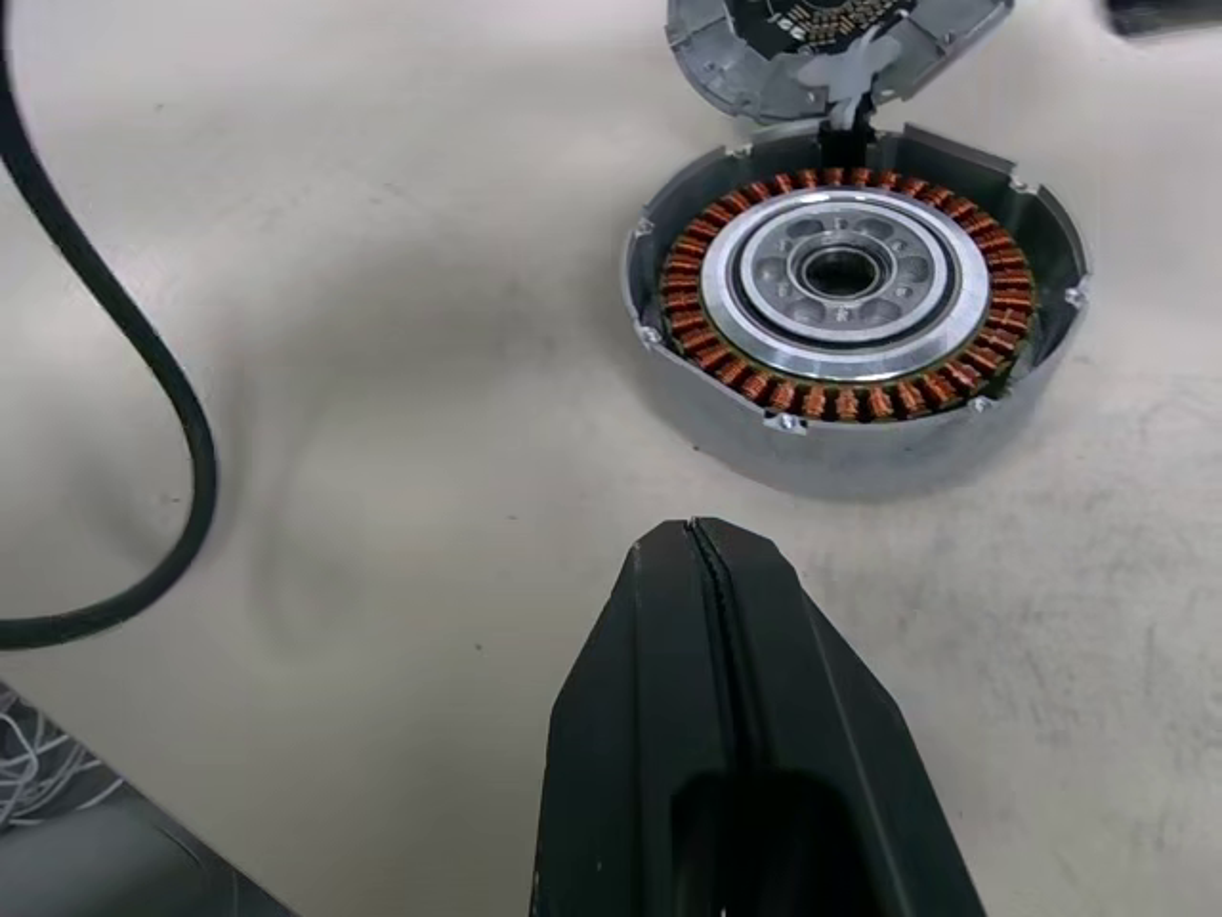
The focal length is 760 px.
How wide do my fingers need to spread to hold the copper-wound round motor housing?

That'd be about 90 mm.

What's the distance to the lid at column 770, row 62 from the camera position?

Estimated at 193 mm.

